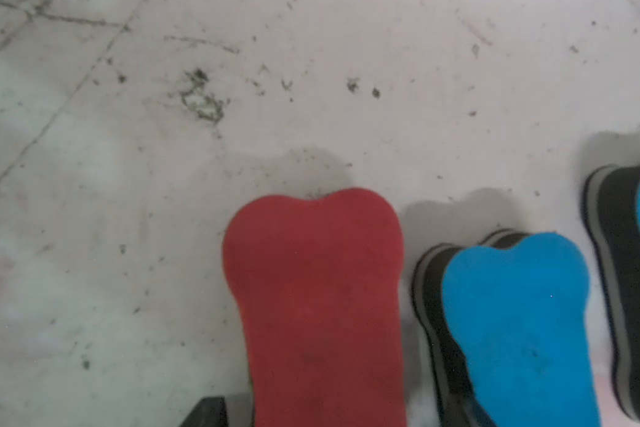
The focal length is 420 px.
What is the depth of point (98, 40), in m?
0.100
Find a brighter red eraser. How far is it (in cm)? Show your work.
Pixel: (312, 254)
Opposite edges: (252, 381), (402, 365)
Size in the image = √((402 - 252)² + (381 - 365)²) = 151 px
True size ≈ 3.2 cm
Distance from the camera = focal length · true size / size in the image = 420 · 3.2 / 151 = 8.9 cm
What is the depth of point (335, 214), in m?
0.090
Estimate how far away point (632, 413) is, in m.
0.116
